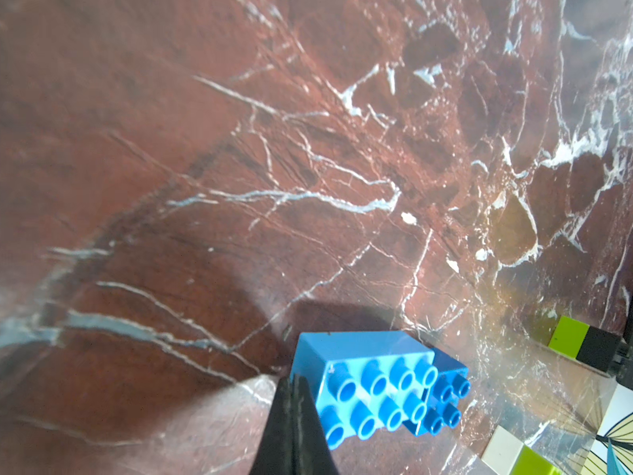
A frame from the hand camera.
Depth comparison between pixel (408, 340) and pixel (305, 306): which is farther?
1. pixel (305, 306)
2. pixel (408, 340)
2. pixel (408, 340)

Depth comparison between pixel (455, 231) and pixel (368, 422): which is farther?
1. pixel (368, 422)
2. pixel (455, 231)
2. pixel (455, 231)

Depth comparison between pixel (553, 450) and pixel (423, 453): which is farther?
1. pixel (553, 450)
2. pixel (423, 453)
1. pixel (553, 450)

